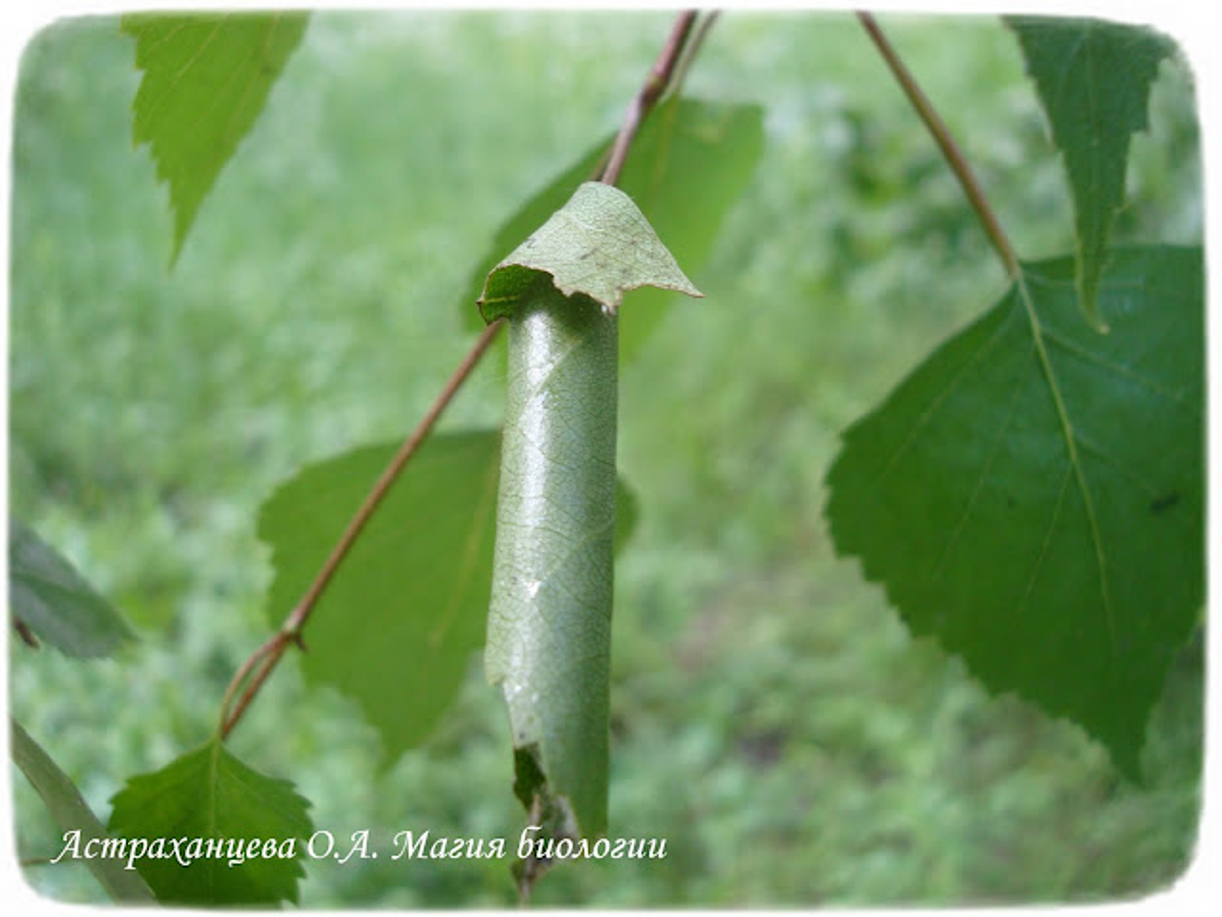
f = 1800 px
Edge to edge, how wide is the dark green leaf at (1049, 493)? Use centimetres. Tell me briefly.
About 3.5 centimeters, judging by the image.
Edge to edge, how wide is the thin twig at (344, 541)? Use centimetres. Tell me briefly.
About 0.1 centimeters, judging by the image.
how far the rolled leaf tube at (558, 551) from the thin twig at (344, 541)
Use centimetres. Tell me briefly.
About 3.6 centimeters.
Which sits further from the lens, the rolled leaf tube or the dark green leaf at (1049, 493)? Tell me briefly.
The dark green leaf is the more distant one.
